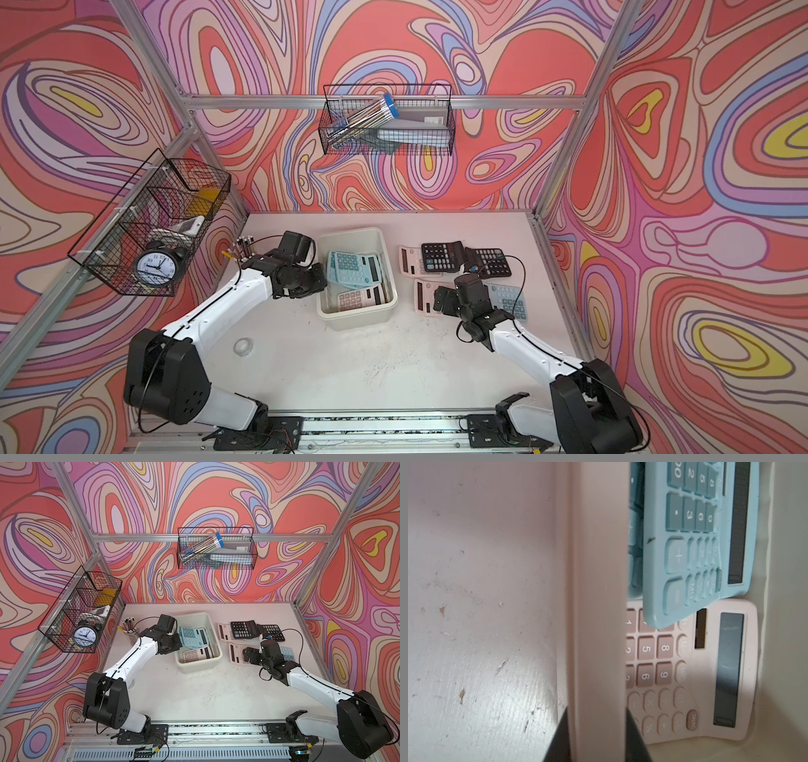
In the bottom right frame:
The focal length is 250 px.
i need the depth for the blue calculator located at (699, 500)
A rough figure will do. about 0.15 m
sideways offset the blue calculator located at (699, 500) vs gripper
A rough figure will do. right 0.06 m
